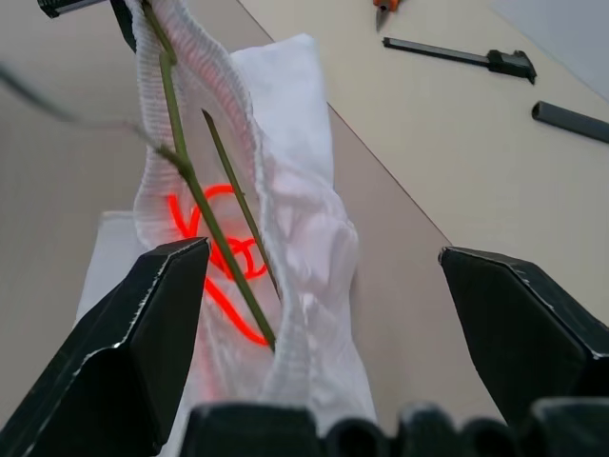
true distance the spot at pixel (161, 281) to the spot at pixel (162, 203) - 14.2 cm
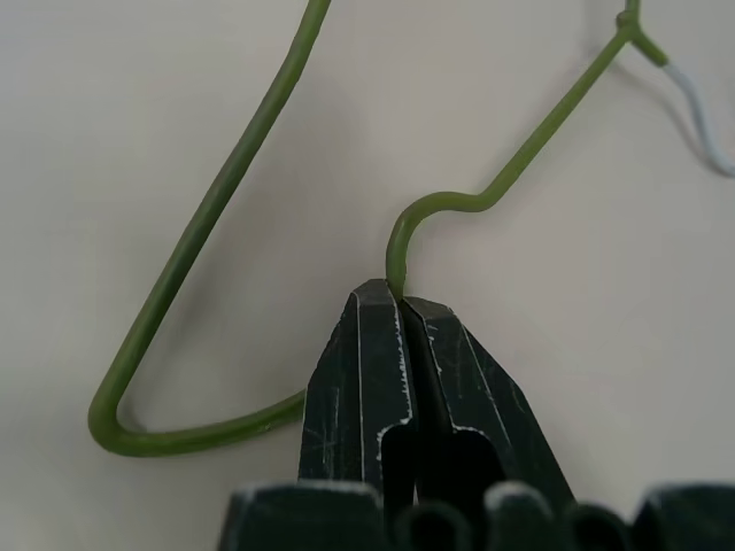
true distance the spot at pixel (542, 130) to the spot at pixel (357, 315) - 9.3 cm
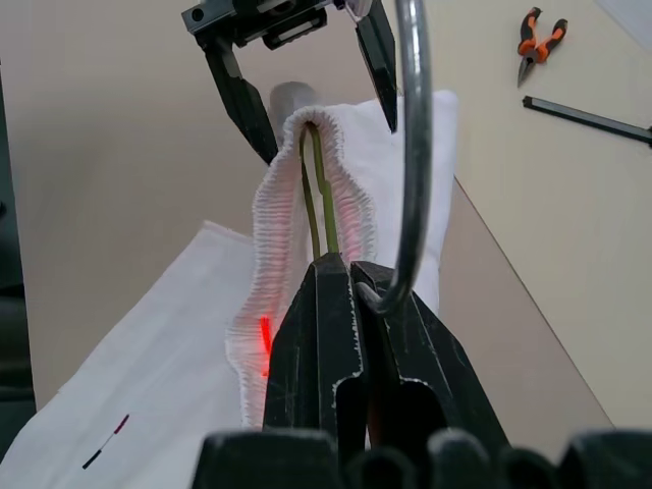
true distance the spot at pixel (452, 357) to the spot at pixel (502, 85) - 49.1 cm
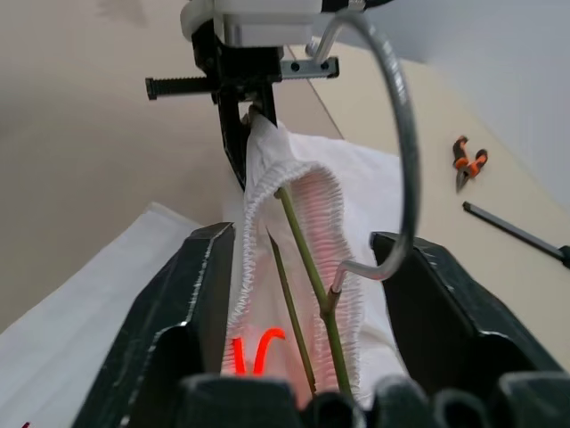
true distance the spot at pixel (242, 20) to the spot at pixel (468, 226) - 38.9 cm
